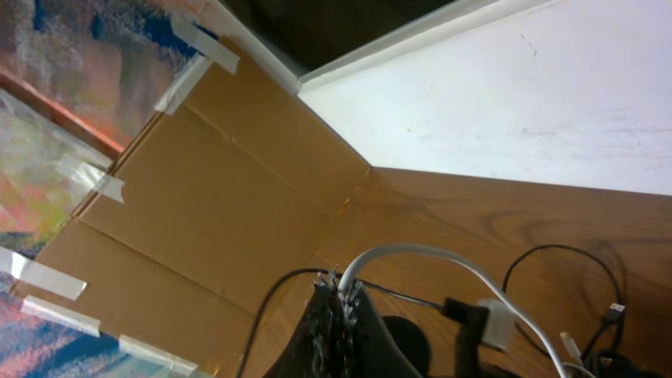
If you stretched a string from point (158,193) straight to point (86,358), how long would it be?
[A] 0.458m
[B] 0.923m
A

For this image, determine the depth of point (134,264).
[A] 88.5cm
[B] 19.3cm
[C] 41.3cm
A

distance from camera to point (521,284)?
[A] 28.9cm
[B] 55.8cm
B

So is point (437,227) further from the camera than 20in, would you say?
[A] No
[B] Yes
B

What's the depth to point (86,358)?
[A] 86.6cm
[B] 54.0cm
A

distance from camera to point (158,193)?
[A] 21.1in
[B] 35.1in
B

